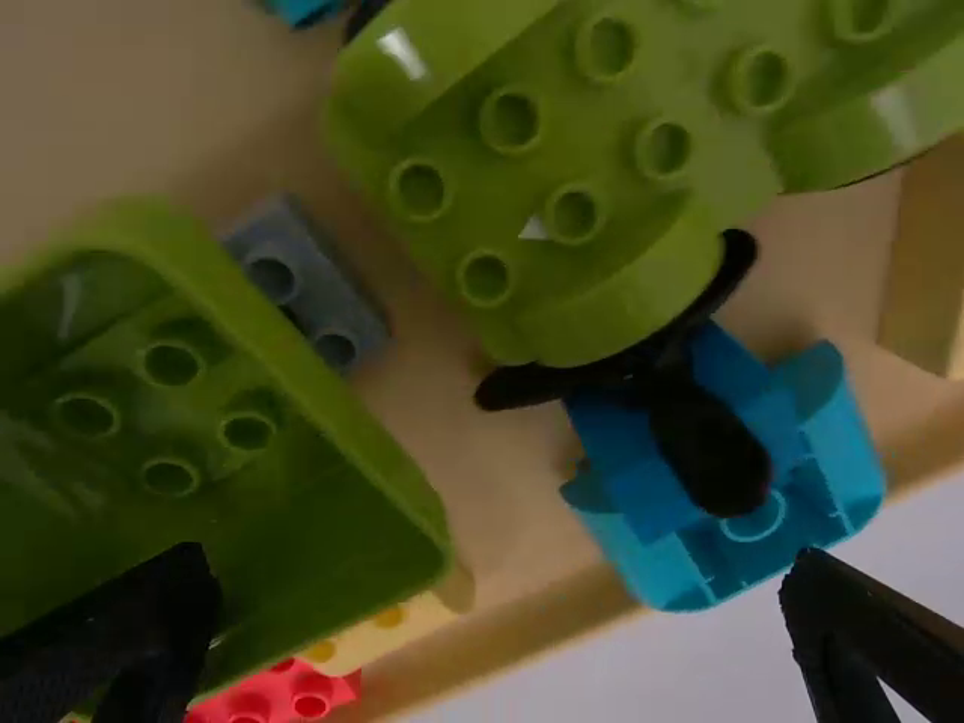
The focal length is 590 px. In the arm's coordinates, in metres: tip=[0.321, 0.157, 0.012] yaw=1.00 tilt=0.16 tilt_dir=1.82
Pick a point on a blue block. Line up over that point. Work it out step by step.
Blue block: pixel (627, 470)
Spot straight below the gripper: (479, 471)
Error right in the picture ≈ 0.021 m
Error up in the picture ≈ 0.017 m
Picture right, in the arm's axes = (cos(yaw), sin(yaw)) = (cos(1.00), sin(1.00)) = (0.540, 0.841)
Picture up, in the arm's axes = (-sin(yaw), cos(yaw)) = (-0.841, 0.540)
Move = error right × picture right + error up × picture up = 0.021 × (0.540, 0.841) + 0.017 × (-0.841, 0.540) = (-0.003, 0.027) m
Target = tip + move = (0.321, 0.157) + (-0.003, 0.027) = (0.318, 0.184) m
Distance to move = √((-0.003)² + 0.027²) = 0.027 m
Lined up already (within 0.02 m)? 0.027 ≥ 0.02, so no
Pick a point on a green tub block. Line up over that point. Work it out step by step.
Green tub block: pixel (318, 499)
Spot straight below the gripper: (479, 471)
Error right in the picture ≈ -0.030 m
Error up in the picture ≈ 0.007 m (as if seen from straight overhead; perspective puts the point's pixel below the landing spot)
Picture right, in the arm's axes = (cos(yaw), sin(yaw)) = (cos(1.00), sin(1.00)) = (0.540, 0.841)
Picture up, in the arm's axes = (-sin(yaw), cos(yaw)) = (-0.841, 0.540)
Move = error right × picture right + error up × picture up = -0.030 × (0.540, 0.841) + 0.007 × (-0.841, 0.540) = (-0.022, -0.021) m
Target = tip + move = (0.321, 0.157) + (-0.022, -0.021) = (0.299, 0.136) m
Distance to move = √((-0.022)² + (-0.021)²) = 0.030 m
Lined up already (within 0.02 m)? 0.030 ≥ 0.02, so no
